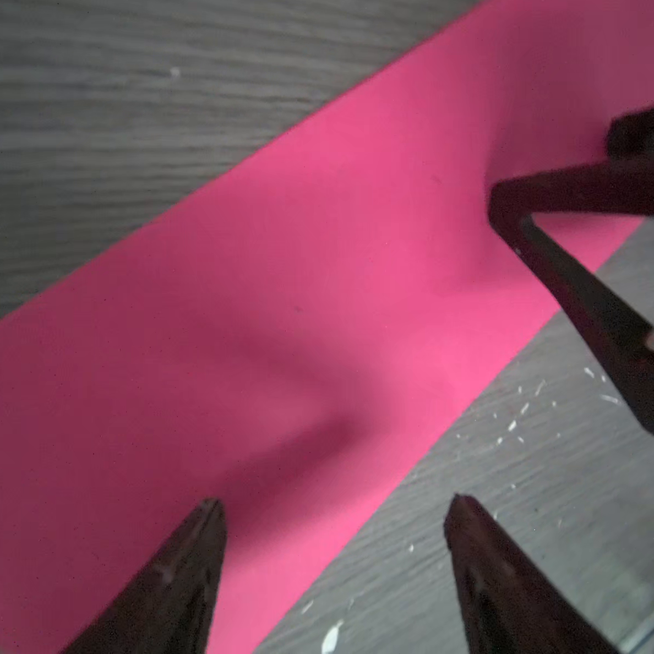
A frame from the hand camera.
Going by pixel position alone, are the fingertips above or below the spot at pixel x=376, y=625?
above

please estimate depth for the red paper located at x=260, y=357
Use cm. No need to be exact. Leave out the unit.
10

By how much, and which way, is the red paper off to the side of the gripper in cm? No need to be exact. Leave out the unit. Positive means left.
+2

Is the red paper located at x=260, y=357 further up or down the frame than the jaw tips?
up

